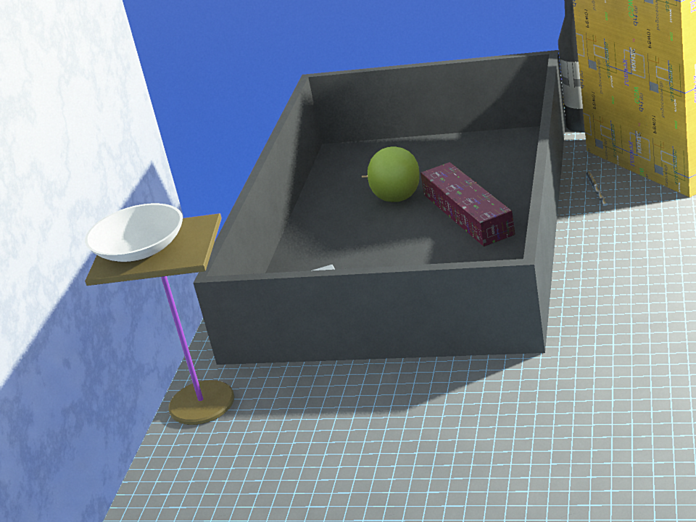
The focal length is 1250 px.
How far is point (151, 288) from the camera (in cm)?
212.6
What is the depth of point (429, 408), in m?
1.38
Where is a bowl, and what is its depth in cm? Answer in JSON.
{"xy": [134, 232], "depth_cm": 137.5}
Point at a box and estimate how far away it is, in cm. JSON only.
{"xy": [467, 204], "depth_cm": 167.2}
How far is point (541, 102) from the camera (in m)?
1.90
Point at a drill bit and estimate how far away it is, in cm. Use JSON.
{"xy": [596, 188], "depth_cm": 171.6}
